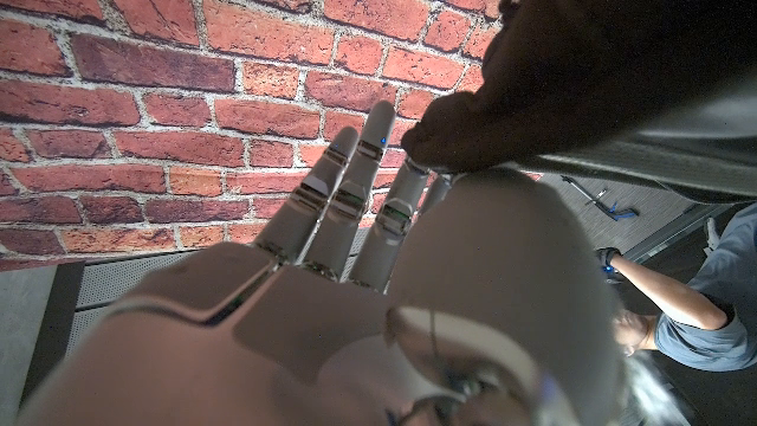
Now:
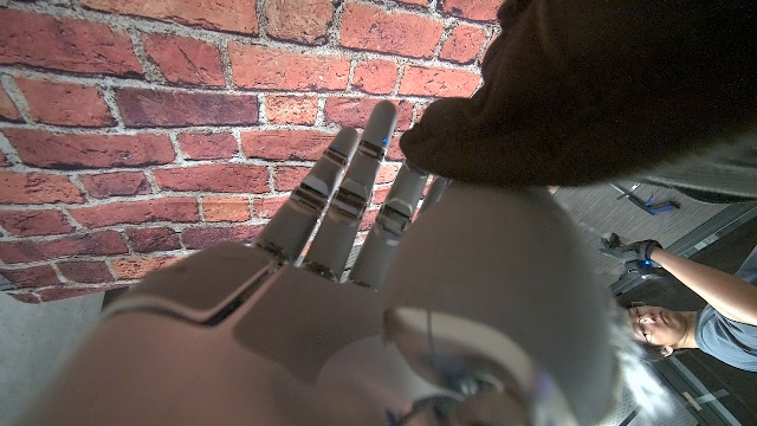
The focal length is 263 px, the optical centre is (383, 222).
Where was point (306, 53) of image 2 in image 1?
[288, 20]
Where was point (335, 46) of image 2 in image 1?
[318, 16]
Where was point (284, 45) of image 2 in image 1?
[264, 8]
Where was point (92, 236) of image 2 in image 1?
[40, 201]
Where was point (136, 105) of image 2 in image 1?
[95, 56]
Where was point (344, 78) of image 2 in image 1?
[327, 52]
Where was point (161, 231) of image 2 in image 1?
[121, 201]
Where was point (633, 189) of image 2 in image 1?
[600, 196]
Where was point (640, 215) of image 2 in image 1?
[604, 221]
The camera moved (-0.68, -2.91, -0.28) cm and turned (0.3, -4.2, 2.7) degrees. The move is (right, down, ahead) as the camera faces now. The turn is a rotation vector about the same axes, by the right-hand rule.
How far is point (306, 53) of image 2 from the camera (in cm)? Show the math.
In image 1: (288, 20)
Lens distortion: small, but non-square pixels can throw off triangulation
Depth by eye ≈ 41.1 cm
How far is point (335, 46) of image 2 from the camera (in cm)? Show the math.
In image 1: (318, 16)
Lens distortion: small, but non-square pixels can throw off triangulation
Depth by eye ≈ 41.7 cm
